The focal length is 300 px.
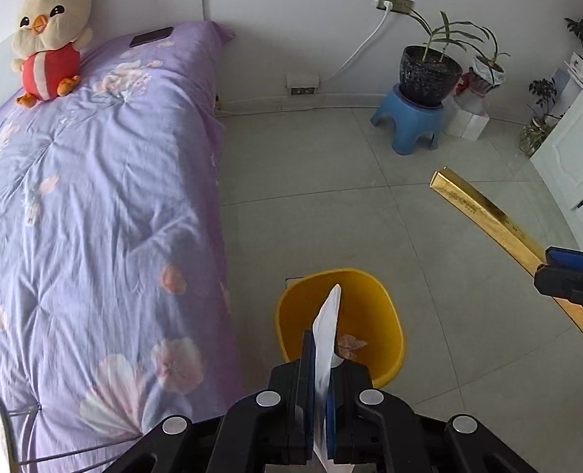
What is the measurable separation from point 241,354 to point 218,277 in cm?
43.4

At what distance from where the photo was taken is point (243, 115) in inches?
52.21

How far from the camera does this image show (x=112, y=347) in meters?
0.346

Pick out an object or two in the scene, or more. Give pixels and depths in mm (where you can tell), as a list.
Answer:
- yellow bin (380, 330): 565 mm
- bed (53, 217)
- stuffed chick (51, 37)
- potted plant (429, 66): 906 mm
- blue stool (407, 120): 1113 mm
- white tissue (328, 330)

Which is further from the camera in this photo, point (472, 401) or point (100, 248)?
point (472, 401)

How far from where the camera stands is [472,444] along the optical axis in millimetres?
48

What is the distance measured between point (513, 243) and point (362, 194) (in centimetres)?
98.5

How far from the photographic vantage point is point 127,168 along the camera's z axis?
508 millimetres

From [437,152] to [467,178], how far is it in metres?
0.188

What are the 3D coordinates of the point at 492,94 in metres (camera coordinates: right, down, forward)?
(1.140, -0.875, 1.324)

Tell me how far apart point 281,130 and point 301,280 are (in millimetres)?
939

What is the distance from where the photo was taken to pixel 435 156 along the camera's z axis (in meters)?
1.245

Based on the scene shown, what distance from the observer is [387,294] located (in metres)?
0.508

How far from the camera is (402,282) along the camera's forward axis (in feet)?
3.030

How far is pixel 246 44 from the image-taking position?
1024mm

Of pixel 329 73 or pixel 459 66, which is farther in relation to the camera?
pixel 329 73

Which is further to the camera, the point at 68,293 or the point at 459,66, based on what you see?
the point at 459,66

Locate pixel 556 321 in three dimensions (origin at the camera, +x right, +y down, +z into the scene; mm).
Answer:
(1094, 327, 841)
